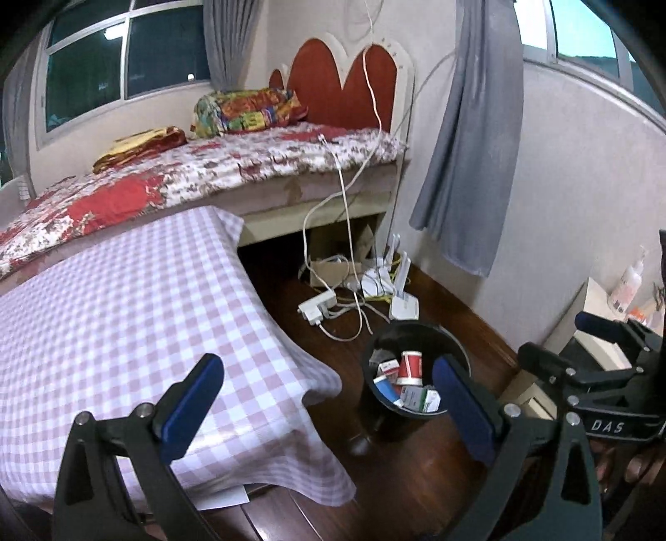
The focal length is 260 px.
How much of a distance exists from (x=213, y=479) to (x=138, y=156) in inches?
50.07

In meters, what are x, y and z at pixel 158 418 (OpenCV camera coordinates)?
(-0.055, 0.044, 0.062)

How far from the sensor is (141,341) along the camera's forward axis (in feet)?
0.797

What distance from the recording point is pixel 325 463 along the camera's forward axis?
225mm

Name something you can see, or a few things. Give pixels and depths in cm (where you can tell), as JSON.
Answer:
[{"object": "red paper cup", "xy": [410, 368], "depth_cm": 55.2}, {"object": "pink checked cloth", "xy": [104, 312]}, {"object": "black trash bin", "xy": [375, 400]}, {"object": "bed", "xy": [208, 167], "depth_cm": 55.6}]

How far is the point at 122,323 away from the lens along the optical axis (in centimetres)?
25.9

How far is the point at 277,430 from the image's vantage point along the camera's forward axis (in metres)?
0.190

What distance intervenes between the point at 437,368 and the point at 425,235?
0.916m

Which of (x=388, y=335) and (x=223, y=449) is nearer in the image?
(x=223, y=449)

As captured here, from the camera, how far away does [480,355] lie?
29.22 inches

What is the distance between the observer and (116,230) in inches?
17.87

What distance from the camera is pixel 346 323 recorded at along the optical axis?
0.853 meters

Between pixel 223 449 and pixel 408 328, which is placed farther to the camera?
pixel 408 328

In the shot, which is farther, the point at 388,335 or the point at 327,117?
the point at 327,117

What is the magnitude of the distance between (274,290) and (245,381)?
75.0 centimetres

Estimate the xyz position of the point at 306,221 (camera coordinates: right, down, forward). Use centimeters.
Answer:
(-5.9, -19.9, 79.7)

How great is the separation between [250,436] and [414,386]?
0.444 meters

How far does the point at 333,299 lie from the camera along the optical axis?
871 millimetres
